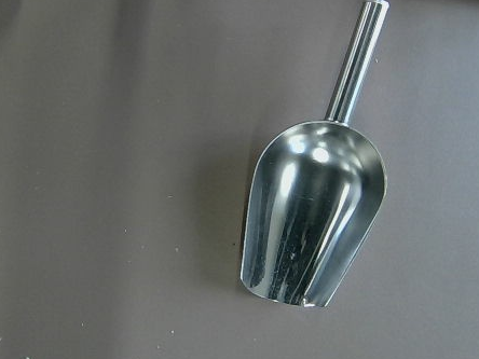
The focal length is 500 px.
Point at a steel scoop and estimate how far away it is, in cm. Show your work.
Location: (316, 192)
Endpoints: (285, 131), (386, 178)
Span in pixels = √((386 - 285)² + (178 - 131)²) = 111 px
Real span ≈ 8.0 cm
Distance from the camera = focal length · real span / span in pixels = 500 · 8.0 / 111 = 36.0 cm
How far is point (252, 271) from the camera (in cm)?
38.8
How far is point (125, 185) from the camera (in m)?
0.40
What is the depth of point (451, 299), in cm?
40.3
